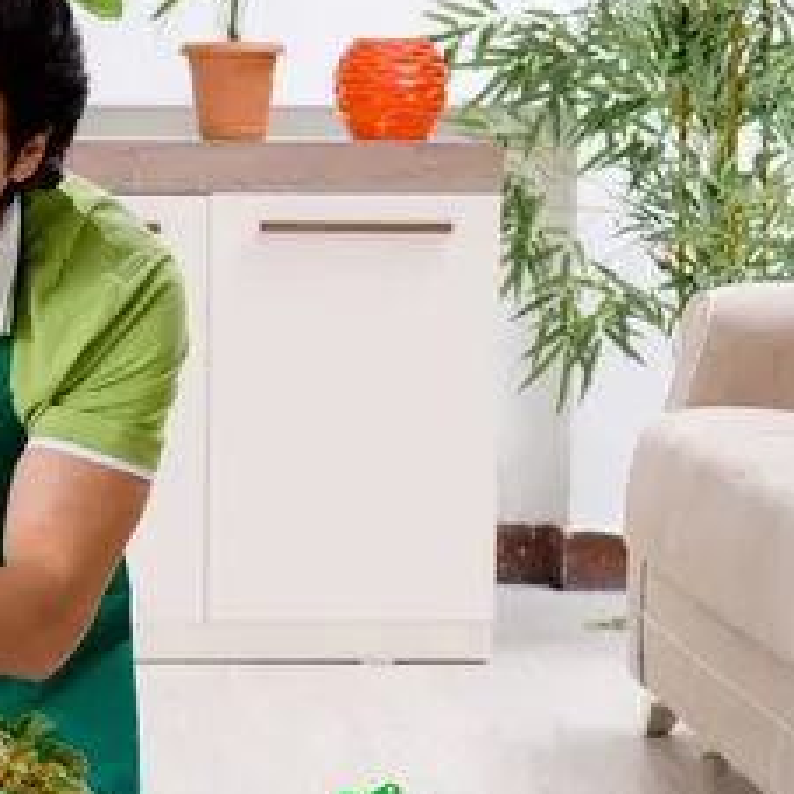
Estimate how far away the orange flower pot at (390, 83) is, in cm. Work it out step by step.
Edges: (333, 89), (446, 89)
Real size ≈ 17.3 cm
Size in pixels = 446 - 333 = 113 px
Focal length ≈ 3490 px
Depth = focal length * real size / size in pixels = 3490 * 17.3 / 113 = 534.3 cm
